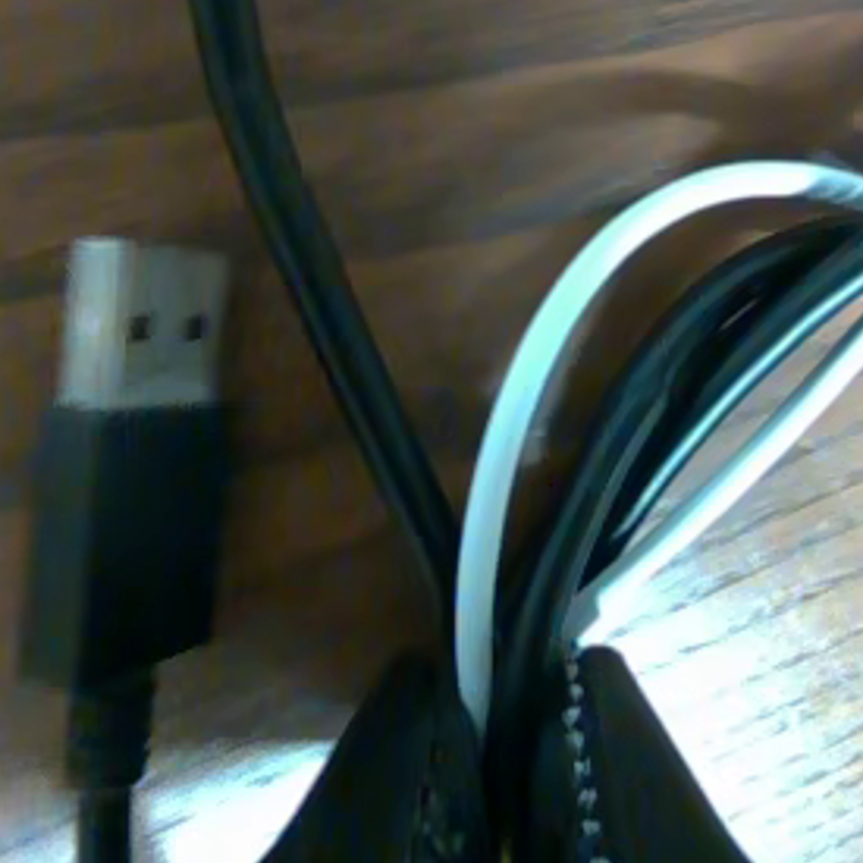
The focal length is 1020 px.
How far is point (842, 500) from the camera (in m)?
0.105
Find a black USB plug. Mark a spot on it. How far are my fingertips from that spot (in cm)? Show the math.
Where the fingertips would meet: at (499, 710), depth ~ 9.5 cm
Black USB plug: at (130, 456), depth ~ 8.2 cm
Forward = object depth - fingertip depth = 8.2 - 9.5 = -1.3 cm
Right of the fingertips ~ -2.9 cm
Down from the fingertips ~ -2.5 cm
Straight-line distance = sqrt(forward**2 + right**2 + down**2) = sqrt((-1.3)**2 + (-2.9)**2 + (-2.5)**2) = 4.0 cm
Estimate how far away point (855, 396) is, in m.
0.103
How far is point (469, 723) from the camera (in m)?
0.086
